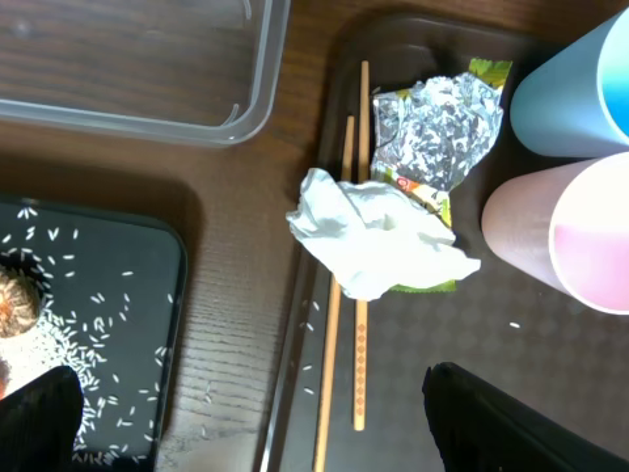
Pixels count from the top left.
Which edge of the image, left or right, is the light blue cup located at [590, 105] closer to than the gripper is? Format: JSON
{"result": "right"}
Would you be wrong to say the light blue cup located at [590, 105] is in neither the centre nor the left of the picture? Format: JSON
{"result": "no"}
Once the picture is rotated 180 degrees, which would have the smaller top-origin y pixel value, the light blue cup located at [590, 105] or the pink cup located at [575, 218]? Format: JSON
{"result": "the pink cup"}
